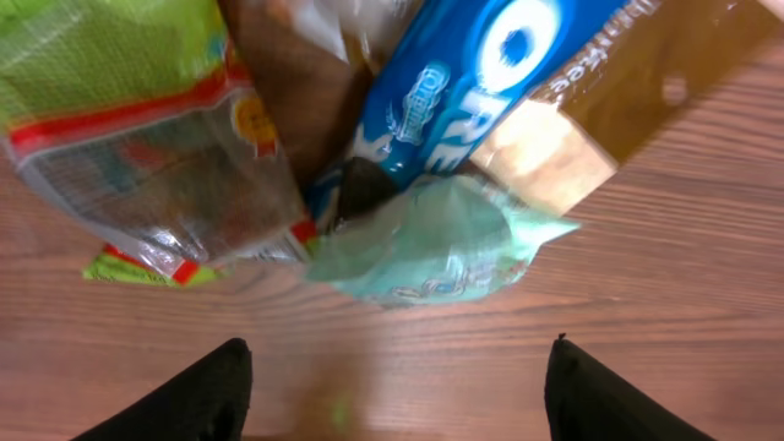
Taken left-right from the claw, the snack bag located at 142,145 is located 0.096 meters to the left.
Lining up the fingers on the pale green packet located at 434,226 means moving them 0.015 meters to the right and 0.009 meters up.
The up/down move of the end effector in its own frame that lines it up with the snack bag located at 142,145 is 0.032 meters up.
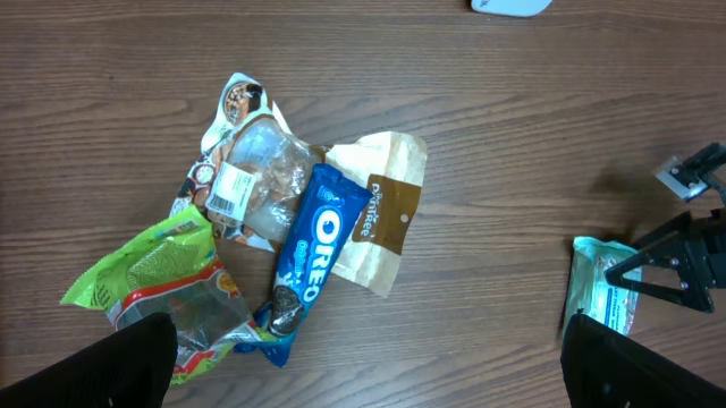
Taken left-right from the claw, the snack bag located at 162,275 is located 0.170 meters to the left.
